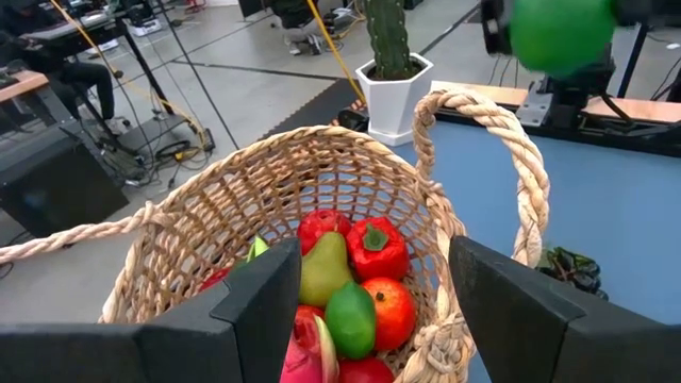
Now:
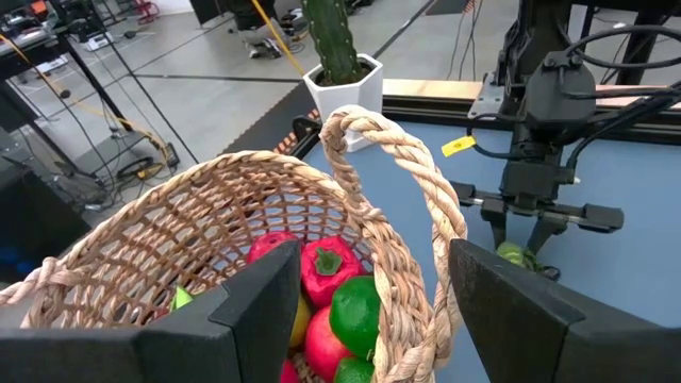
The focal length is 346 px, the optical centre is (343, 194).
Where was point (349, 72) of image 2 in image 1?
[400, 70]
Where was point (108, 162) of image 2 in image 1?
[150, 141]
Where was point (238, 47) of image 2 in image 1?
[278, 42]
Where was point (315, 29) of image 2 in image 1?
[374, 25]
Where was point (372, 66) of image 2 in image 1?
[423, 65]
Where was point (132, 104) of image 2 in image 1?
[176, 88]
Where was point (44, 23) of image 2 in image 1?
[105, 7]
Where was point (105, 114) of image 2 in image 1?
[152, 95]
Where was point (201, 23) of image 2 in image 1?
[245, 17]
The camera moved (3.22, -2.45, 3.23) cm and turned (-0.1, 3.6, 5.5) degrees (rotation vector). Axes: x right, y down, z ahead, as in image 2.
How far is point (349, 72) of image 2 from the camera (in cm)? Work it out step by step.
Same point in image 1: (400, 70)
Lens distortion: small
With the camera's turn undone = (400, 70) rotated by (0.1, -3.6, -5.5) degrees = (366, 66)
Parallax in x = 366 - 349 = 17 px
Pixels from centre = 366 - 343 = 23 px
Depth = (focal length × move right - pixels from centre × move ahead) / parallax = (346 × 3.22 - 23 × 3.23) / 17 = (1114.12 - 74.29) / 17 = 1039.83 / 17 = 61.2 cm
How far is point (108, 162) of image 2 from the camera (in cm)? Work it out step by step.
Same point in image 1: (150, 141)
Lens distortion: small
With the camera's turn undone = (150, 141) rotated by (0.1, -3.6, -5.5) degrees = (116, 159)
Parallax in x = 116 - 108 = 8 px, too small to triangulate
Depth by eye ≈ 251.3 cm
